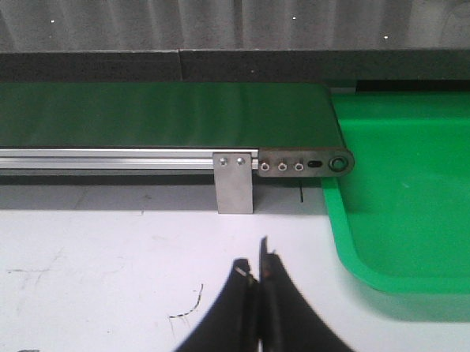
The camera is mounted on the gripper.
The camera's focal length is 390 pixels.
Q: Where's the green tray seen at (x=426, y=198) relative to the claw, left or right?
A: Pretty sure it's right.
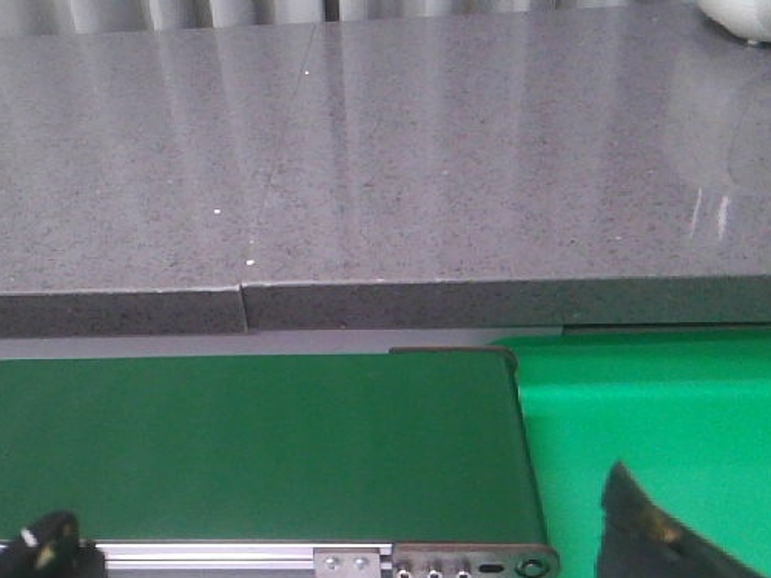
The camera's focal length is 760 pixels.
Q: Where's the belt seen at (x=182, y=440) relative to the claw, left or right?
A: Pretty sure it's left.
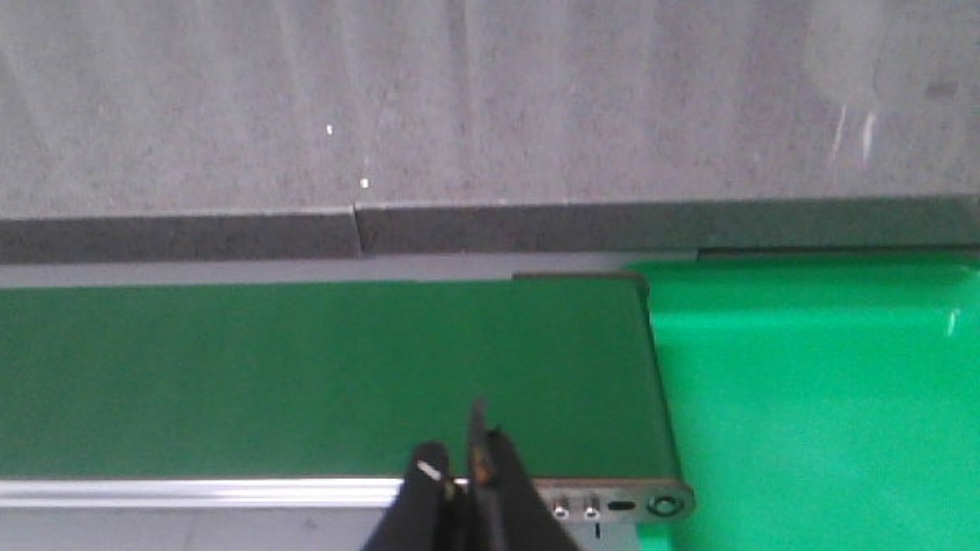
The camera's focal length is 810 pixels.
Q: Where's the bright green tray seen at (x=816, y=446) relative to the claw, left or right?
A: Pretty sure it's right.
